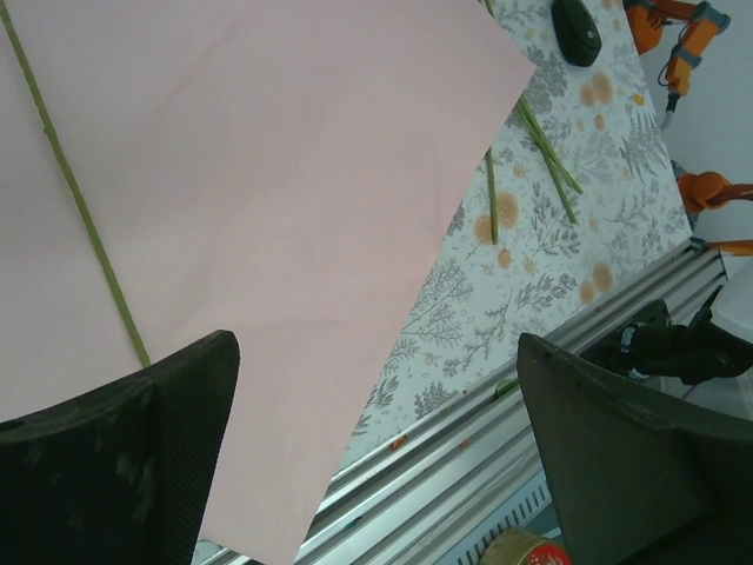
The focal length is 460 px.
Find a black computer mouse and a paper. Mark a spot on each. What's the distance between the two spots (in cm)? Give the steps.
Black computer mouse: pixel (579, 38), depth ≈ 56.8 cm
Paper: pixel (275, 155), depth ≈ 37.2 cm
Gap in the image plane ≈ 39.2 cm
Depth gap = 56.8 - 37.2 = 19.6 cm
Distance = √(gap in the image plane² + depth gap²) = √(39.2² + 19.6²) = 43.8 cm
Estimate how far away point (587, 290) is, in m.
0.562
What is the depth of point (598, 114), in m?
0.614
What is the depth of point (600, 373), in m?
0.102
